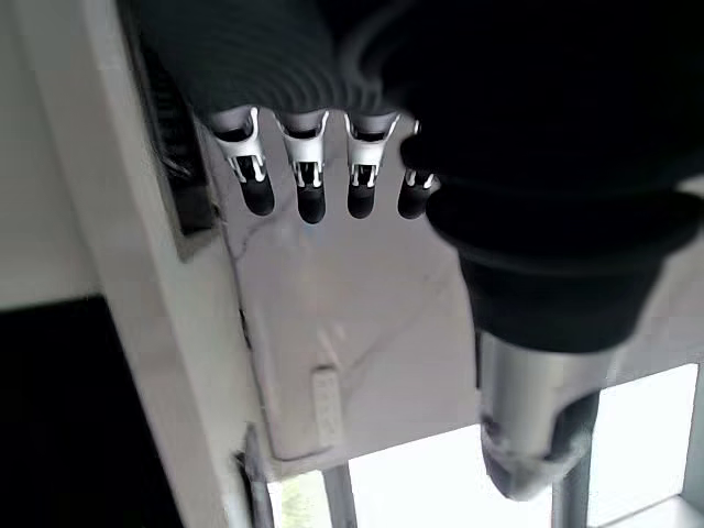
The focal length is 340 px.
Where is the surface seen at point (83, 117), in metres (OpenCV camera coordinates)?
(-0.179, -0.108, 0.222)

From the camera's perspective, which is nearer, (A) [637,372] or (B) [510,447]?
(B) [510,447]

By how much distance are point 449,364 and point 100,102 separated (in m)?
0.922

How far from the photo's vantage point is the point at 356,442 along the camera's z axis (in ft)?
3.091

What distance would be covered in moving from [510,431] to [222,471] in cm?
31.5

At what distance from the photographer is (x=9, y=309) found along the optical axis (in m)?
0.268

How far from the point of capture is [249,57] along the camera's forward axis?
63 mm

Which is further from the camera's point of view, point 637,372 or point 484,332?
point 637,372

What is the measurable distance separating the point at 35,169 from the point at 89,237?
77 mm

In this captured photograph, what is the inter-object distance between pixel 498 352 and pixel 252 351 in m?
0.823

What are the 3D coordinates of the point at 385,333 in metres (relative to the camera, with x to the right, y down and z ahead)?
(0.071, 0.134, 0.899)

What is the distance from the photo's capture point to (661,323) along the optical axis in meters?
1.091

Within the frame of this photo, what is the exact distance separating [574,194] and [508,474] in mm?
59

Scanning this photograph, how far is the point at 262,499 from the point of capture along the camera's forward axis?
0.428 metres

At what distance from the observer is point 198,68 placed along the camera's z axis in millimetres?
69

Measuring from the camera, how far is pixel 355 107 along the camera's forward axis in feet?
0.223

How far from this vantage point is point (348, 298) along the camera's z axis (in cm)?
85.4

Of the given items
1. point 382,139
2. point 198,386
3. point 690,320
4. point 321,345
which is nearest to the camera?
point 382,139

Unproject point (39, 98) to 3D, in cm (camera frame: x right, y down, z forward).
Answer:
(-23.0, -13.3, 24.4)

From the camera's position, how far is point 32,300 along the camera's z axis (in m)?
0.270

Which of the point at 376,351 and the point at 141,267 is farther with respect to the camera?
the point at 376,351

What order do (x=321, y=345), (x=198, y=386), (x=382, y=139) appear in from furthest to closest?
1. (x=321, y=345)
2. (x=198, y=386)
3. (x=382, y=139)

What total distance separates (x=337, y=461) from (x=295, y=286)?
0.505 m
